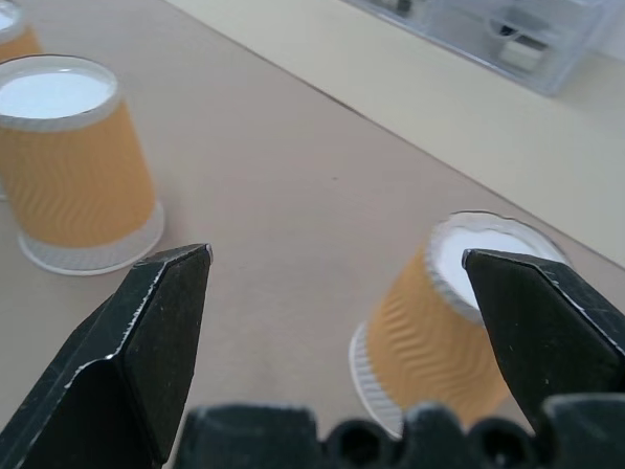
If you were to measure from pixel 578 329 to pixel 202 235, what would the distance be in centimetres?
20.6

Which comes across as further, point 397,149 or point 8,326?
point 397,149

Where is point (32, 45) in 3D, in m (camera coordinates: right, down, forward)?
(-0.147, -0.099, 0.214)

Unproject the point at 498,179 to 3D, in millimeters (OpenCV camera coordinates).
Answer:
(151, -45, 335)

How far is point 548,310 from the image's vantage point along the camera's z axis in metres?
0.072

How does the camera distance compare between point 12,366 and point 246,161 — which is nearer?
point 12,366

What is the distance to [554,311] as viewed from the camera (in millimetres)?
70

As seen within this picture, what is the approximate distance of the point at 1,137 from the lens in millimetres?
161

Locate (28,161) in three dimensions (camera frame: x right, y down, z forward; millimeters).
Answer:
(-115, -30, 166)

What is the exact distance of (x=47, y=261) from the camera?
0.674 ft

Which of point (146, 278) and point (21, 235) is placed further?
point (21, 235)

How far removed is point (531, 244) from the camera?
148 millimetres

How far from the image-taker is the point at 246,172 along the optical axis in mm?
286

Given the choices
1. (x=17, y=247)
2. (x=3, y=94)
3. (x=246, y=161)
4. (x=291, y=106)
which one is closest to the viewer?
(x=3, y=94)

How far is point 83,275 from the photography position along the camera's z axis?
208 millimetres

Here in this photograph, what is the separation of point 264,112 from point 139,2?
0.810 feet

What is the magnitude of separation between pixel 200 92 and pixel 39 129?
0.673ft

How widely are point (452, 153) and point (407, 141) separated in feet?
0.128

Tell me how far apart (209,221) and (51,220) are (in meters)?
0.085

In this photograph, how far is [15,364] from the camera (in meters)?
0.176

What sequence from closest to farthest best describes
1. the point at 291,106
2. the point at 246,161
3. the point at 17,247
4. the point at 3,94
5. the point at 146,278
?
the point at 146,278, the point at 3,94, the point at 17,247, the point at 246,161, the point at 291,106

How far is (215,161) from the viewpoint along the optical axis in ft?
0.943

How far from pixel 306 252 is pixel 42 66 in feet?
0.515
